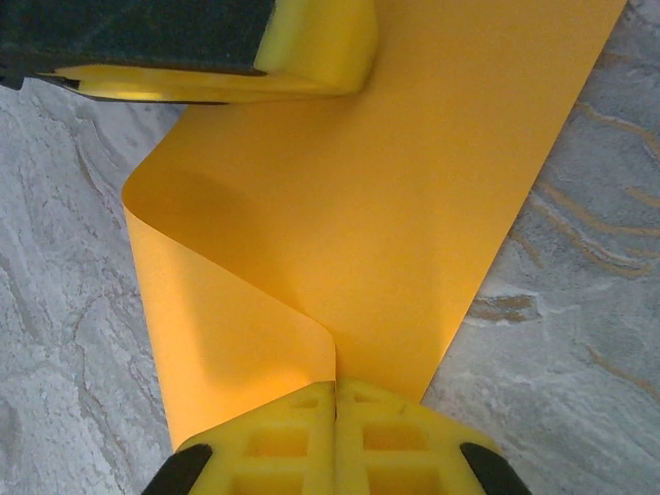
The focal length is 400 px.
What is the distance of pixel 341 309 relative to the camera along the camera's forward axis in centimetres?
9.7

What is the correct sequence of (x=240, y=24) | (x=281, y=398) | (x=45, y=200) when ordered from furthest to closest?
(x=45, y=200), (x=281, y=398), (x=240, y=24)

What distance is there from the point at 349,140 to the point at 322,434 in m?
0.067

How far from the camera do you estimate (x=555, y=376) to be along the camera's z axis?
0.079m

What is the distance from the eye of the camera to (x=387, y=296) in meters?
0.093

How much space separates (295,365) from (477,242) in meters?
0.053

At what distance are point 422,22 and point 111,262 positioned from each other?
0.118 metres

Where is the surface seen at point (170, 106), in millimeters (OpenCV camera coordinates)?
(-51, -45, 128)

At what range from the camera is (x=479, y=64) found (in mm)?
88

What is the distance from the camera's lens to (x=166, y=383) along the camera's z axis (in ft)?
0.380

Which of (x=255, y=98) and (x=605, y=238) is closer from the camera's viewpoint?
(x=605, y=238)

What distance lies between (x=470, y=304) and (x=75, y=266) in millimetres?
132

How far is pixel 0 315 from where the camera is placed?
15.7 cm

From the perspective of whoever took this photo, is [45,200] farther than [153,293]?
Yes

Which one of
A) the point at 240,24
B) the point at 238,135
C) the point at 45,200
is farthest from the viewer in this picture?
the point at 45,200

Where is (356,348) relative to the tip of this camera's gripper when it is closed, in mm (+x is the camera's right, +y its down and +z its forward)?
(5, -12, 2)

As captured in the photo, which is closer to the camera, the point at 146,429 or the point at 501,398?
the point at 501,398

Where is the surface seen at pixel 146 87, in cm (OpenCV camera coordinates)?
(-3.6, -3.2, 7.9)

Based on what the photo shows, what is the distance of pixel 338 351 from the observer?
97 millimetres

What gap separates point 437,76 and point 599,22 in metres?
0.032

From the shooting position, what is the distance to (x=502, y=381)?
8.3 cm

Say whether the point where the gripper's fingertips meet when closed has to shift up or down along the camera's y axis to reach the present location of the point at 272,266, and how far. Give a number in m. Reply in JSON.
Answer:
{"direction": "up", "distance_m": 0.031}

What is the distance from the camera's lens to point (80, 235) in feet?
0.463

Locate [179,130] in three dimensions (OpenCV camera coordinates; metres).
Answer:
(-0.047, -0.037, 0.125)

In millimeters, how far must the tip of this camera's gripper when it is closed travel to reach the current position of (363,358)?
12

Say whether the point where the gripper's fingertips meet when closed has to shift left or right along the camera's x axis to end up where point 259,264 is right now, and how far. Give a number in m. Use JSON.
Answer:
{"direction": "left", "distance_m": 0.020}
